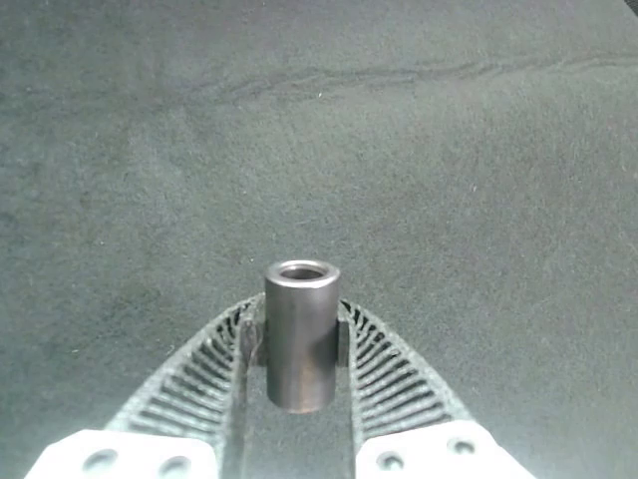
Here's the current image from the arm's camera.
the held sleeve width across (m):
0.019
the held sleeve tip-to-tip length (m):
0.041
